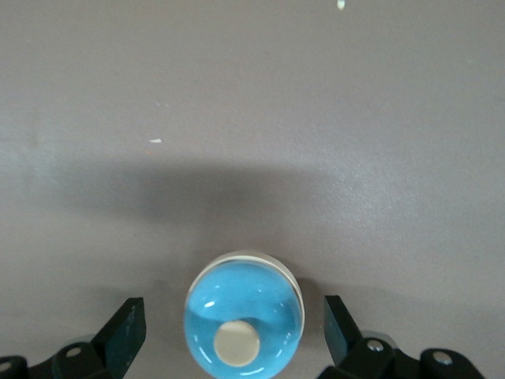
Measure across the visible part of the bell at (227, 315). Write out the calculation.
Physical size ~ 5.7 cm
Opposite edges: (185, 315), (304, 315)
Apparent size = 304 - 185 = 119 px
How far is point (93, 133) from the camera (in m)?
0.18
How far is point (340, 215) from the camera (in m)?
0.17
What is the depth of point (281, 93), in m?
0.17
